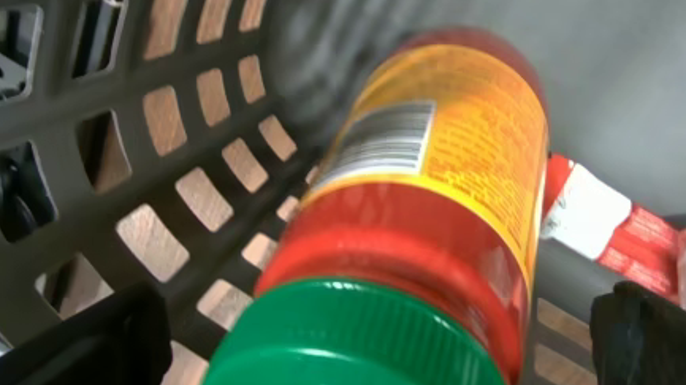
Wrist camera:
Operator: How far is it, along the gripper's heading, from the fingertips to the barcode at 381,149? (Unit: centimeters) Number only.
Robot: 1.3
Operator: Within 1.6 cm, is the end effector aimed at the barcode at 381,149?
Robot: no
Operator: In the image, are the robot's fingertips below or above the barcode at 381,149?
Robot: below
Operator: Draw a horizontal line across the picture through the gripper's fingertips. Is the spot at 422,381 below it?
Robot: yes
